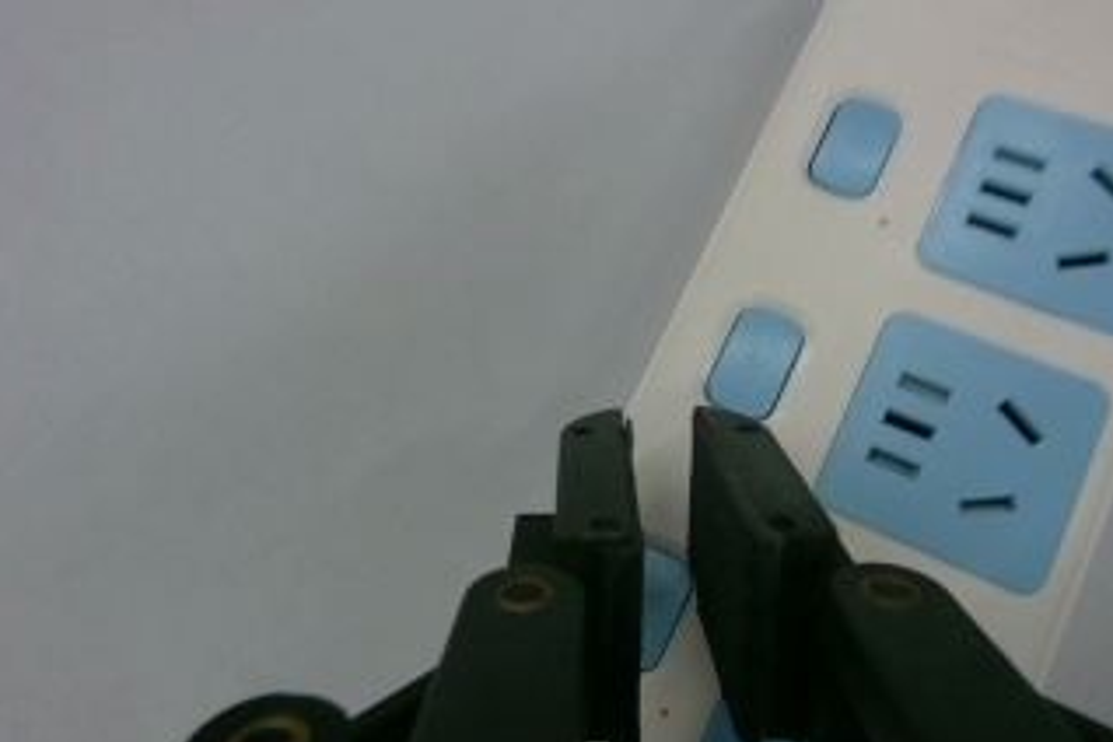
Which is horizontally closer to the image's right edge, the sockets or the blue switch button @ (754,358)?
The sockets
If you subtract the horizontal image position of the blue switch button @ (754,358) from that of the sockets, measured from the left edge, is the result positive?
Yes
